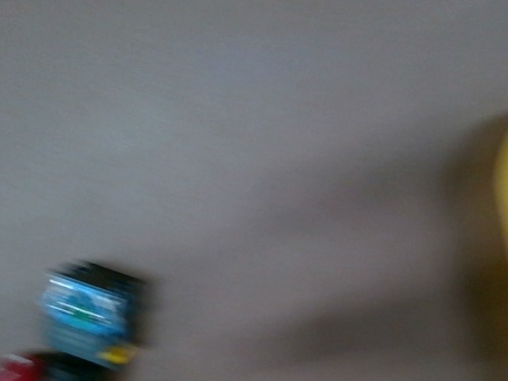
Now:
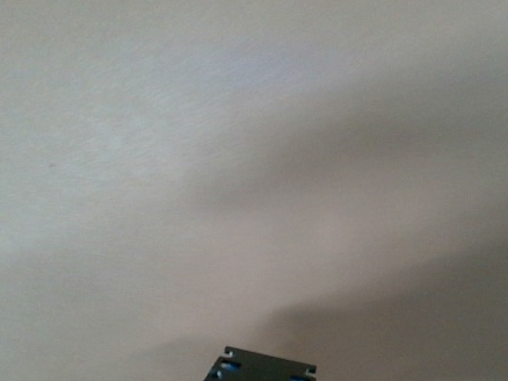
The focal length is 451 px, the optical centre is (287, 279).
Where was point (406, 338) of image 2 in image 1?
[306, 295]
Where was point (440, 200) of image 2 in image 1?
[327, 177]
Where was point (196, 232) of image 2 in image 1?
[131, 202]
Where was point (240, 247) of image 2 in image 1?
[167, 216]
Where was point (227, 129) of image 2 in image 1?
[155, 117]
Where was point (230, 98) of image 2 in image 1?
[156, 91]
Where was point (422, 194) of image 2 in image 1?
[313, 172]
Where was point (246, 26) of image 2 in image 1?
[167, 34]
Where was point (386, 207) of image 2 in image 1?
[284, 182]
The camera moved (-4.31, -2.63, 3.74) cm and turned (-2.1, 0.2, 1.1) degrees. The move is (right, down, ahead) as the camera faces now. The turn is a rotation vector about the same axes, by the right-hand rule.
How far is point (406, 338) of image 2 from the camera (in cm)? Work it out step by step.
Same point in image 1: (306, 295)
Lens distortion: small
With the camera's turn undone = (306, 295) rotated by (2.1, -0.2, -1.1) degrees = (305, 278)
Parallax in x = 305 − 406 = -101 px
Pixels from centre = 305 − 287 = 18 px
Depth = (focal length × move right − pixels from centre × move ahead) ÷ parallax = (451 × (-4.31) − 18 × 3.74) ÷ (-101) = (-1943.81 − 67.32) ÷ (-101) = -2011.13 ÷ (-101) = 19.9 cm
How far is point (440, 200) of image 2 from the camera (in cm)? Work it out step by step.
Same point in image 1: (327, 177)
Lens distortion: small
With the camera's turn undone = (327, 177) rotated by (2.1, -0.2, -1.1) degrees = (324, 159)
Parallax in x = 324 − 440 = -116 px
Pixels from centre = 324 − 287 = 37 px
Depth = (focal length × move right − pixels from centre × move ahead) ÷ parallax = (451 × (-4.31) − 37 × 3.74) ÷ (-116) = (-1943.81 − 138.38) ÷ (-116) = -2082.19 ÷ (-116) = 17.9 cm
